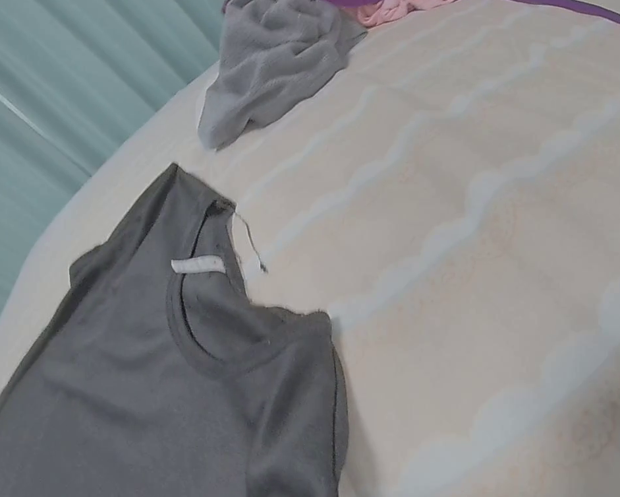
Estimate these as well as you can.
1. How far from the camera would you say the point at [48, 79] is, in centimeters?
~121 centimeters
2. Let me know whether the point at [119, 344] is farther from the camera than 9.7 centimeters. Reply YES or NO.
YES
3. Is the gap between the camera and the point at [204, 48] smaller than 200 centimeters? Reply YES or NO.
YES
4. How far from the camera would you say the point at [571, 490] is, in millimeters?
~67 millimeters
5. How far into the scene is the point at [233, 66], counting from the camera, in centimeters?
~36 centimeters
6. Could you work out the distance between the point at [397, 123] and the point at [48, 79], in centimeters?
~166 centimeters
